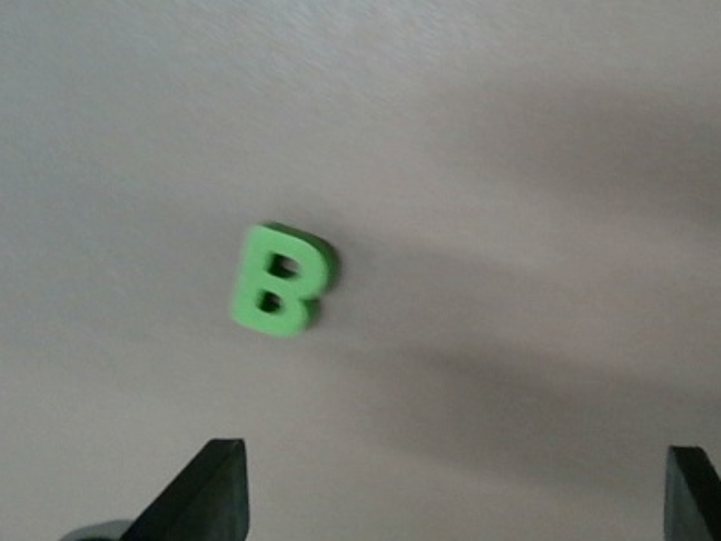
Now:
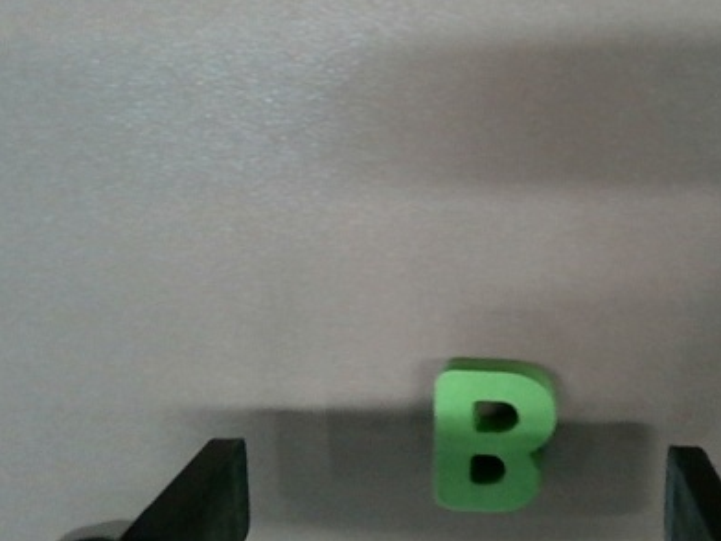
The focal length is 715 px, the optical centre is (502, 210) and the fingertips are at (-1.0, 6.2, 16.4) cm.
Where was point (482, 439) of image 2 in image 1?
[269, 279]
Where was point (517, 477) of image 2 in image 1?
[289, 313]
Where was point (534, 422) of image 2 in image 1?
[309, 279]
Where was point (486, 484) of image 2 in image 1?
[266, 312]
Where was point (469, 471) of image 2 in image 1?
[256, 300]
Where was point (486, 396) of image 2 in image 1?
[280, 251]
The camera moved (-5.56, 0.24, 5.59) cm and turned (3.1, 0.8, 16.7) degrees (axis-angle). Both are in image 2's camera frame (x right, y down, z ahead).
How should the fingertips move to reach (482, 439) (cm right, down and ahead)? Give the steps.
Same point in image 1: (269, 279)
Lens distortion: small
With the camera's turn undone = (269, 279) rotated by (-3.1, -0.8, -16.7) degrees = (292, 385)
Parallax in x = 292 − 482 = -190 px
Pixels from centre = 292 − 502 = -210 px
Depth = (focal length × move right − pixels from centre × move ahead) / parallax = (715 × (-5.56) − (-210) × 5.59) / (-190) = (-3975.4 − (-1173.9)) / (-190) = -2801.5 / (-190) = 14.7 cm
Right of the camera = (x − centre x) × depth / focal length = (482 − 502) × 14.7 / 715 = -0.4 cm
Down from the camera = (y − centre y) × depth / focal length = (439 − 210) × 14.7 / 715 = 4.7 cm
Offset = (right, down, depth) − fingertips = (-0.4, 4.7, 14.7) − (-1.0, 6.2, 16.4) = (0.6, -1.5, -1.7) cm
Between the fingers? maybe
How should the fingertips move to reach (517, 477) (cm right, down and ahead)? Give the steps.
Same point in image 1: (289, 313)
Lens distortion: small
With the camera's turn undone = (289, 313) rotated by (-3.1, -0.8, -16.7) degrees = (321, 412)
Parallax in x = 321 − 517 = -196 px
Pixels from centre = 321 − 502 = -181 px
Depth = (focal length × move right − pixels from centre × move ahead) / parallax = (715 × (-5.56) − (-181) × 5.59) / (-196) = (-3975.4 − (-1011.79)) / (-196) = -2963.61 / (-196) = 15.1 cm
Right of the camera = (x − centre x) × depth / focal length = (517 − 502) × 15.1 / 715 = 0.3 cm
Down from the camera = (y − centre y) × depth / focal length = (477 − 210) × 15.1 / 715 = 5.6 cm
Offset = (right, down, depth) − fingertips = (0.3, 5.6, 15.1) − (-1.0, 6.2, 16.4) = (1.3, -0.6, -1.3) cm
Between the fingers? yes
